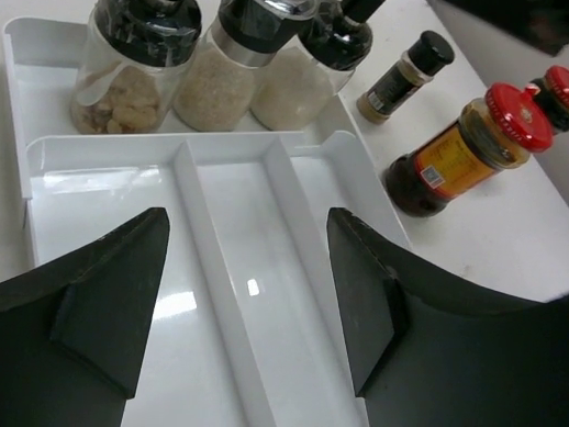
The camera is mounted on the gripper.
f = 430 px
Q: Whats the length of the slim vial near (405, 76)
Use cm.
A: Estimated 10.9 centimeters.
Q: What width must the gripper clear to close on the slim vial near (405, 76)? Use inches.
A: Around 1.3 inches, I'd say.
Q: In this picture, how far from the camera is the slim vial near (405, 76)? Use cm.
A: Estimated at 42.4 centimeters.
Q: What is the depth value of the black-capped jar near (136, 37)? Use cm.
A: Estimated at 22.8 centimeters.
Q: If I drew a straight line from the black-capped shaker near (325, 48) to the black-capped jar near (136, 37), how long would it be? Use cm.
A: approx 14.5 centimeters
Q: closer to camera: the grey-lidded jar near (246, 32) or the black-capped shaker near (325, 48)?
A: Should be the grey-lidded jar.
